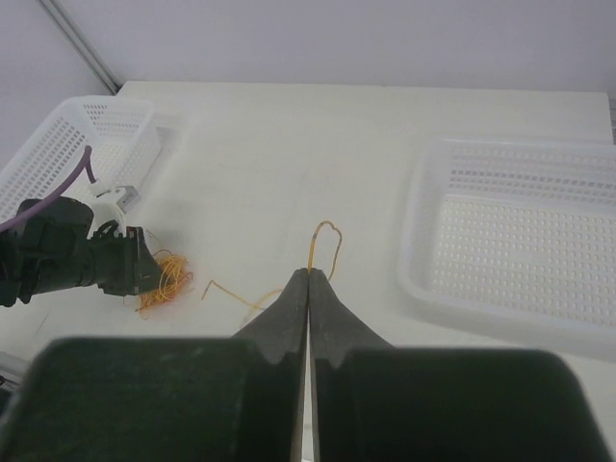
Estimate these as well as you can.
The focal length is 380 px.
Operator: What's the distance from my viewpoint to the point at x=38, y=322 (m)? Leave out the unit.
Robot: 0.666
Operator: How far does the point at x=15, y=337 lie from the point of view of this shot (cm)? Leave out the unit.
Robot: 65.9
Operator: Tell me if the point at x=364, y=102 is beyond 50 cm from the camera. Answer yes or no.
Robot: yes
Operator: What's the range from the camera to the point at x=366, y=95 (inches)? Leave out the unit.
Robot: 31.4
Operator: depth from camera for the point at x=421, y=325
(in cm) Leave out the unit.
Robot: 54.1
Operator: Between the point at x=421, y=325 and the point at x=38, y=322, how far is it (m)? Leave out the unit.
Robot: 0.669
